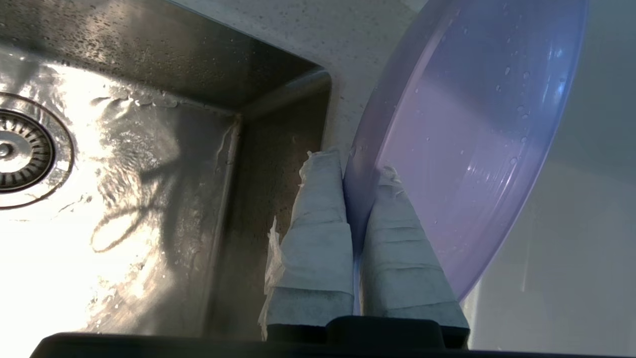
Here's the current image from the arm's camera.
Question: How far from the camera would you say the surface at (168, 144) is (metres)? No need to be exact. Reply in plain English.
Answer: The depth of the surface at (168, 144) is 0.43 m.

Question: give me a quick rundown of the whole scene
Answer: The view looks down at a wet stainless steel sink on the left, with a speckled pale countertop around it. A gripper with two fingers wrapped in worn whitish material is holding the rim of a shiny lilac dish with water drops on it. The dish is tilted up on edge next to the sink.

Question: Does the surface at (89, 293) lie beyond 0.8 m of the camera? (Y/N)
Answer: N

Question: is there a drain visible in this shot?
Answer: Yes, there's a round metal drain at the left edge.

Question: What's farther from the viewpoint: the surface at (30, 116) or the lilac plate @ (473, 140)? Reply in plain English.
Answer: In terms of distance to the camera, between the surface at (30, 116) and the lilac plate @ (473, 140) the larger belongs to the surface at (30, 116).

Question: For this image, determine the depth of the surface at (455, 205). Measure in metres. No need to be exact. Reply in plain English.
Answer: Looking through the camera, the surface at (455, 205) is about 0.22 m away.

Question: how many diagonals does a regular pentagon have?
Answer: A regular pentagon has five diagonals.

